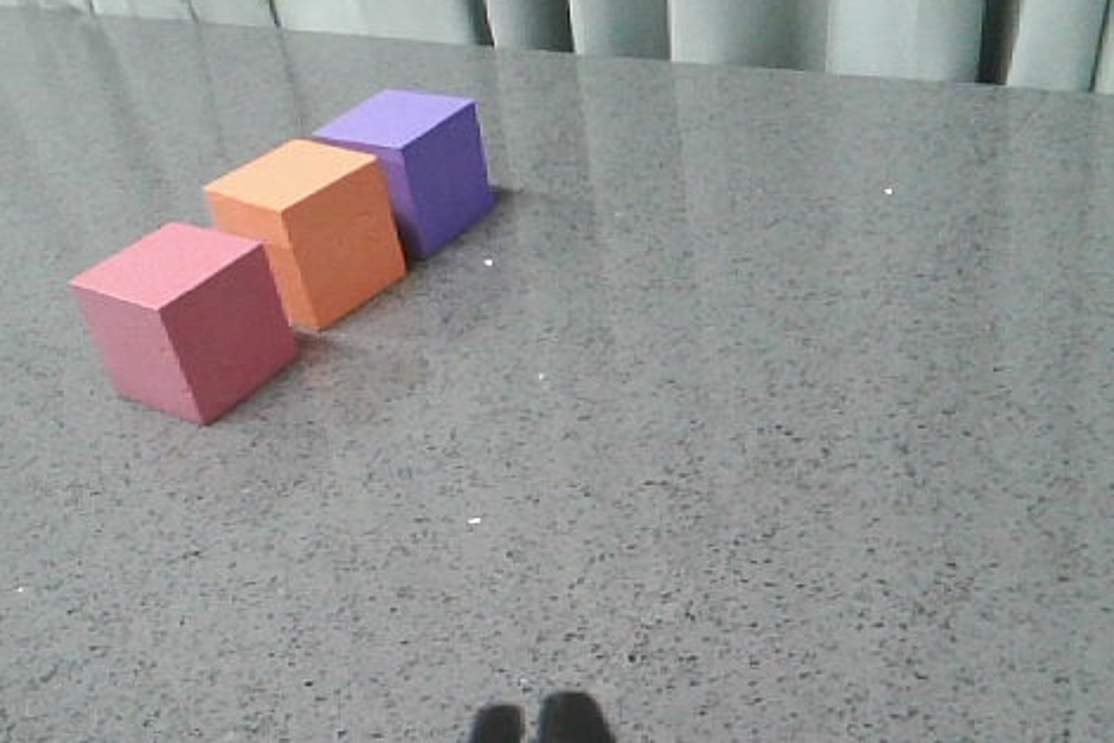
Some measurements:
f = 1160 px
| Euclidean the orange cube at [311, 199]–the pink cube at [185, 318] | 9 cm. |
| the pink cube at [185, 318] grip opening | 8 cm. |
